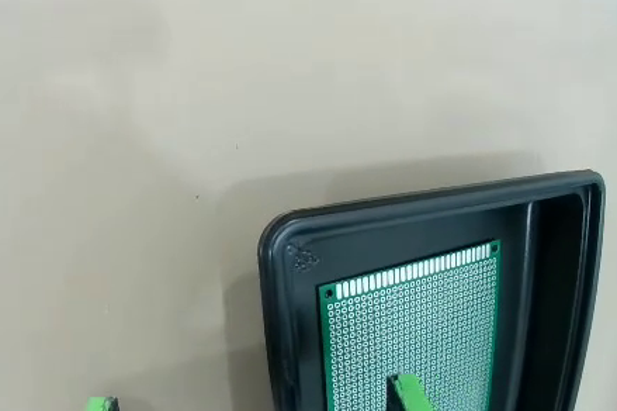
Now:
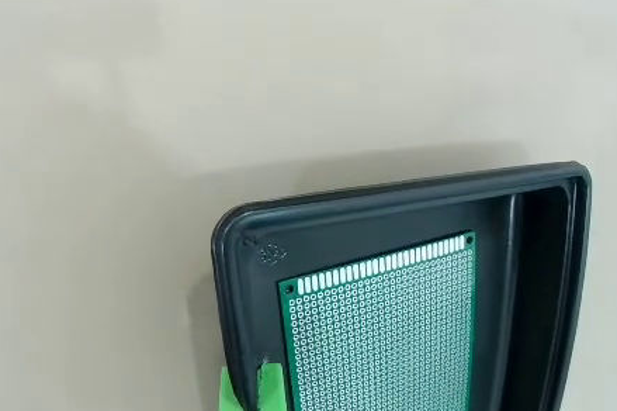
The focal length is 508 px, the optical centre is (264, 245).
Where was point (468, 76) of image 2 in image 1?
[352, 125]
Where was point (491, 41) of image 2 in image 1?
[384, 82]
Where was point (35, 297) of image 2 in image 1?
out of view
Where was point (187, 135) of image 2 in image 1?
[10, 206]
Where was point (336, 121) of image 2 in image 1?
[178, 185]
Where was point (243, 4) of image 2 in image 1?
[69, 59]
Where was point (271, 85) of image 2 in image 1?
[101, 148]
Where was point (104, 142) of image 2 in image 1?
out of view
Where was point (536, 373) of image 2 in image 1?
moved
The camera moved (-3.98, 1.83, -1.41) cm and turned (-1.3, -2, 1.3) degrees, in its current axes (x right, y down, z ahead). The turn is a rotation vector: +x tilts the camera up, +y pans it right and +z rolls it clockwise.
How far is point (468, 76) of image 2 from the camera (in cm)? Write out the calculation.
In image 1: (352, 125)
Lens distortion: too large to triangulate
Estimated depth: about 15.8 cm
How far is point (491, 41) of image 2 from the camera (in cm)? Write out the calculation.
In image 1: (384, 82)
Lens distortion: too large to triangulate
Estimated depth: about 15.8 cm
